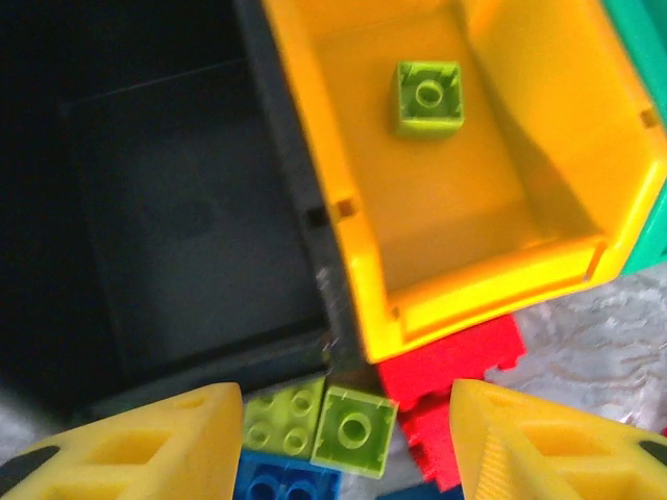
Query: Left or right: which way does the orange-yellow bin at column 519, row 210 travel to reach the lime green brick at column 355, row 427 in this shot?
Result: left
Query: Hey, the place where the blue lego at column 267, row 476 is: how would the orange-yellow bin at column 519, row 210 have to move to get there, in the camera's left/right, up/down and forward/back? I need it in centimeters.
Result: left: 12.6 cm, down: 11.8 cm, back: 4.1 cm
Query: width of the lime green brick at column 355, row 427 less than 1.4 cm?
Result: no
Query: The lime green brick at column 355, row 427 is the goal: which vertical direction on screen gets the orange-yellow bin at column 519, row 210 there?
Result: down
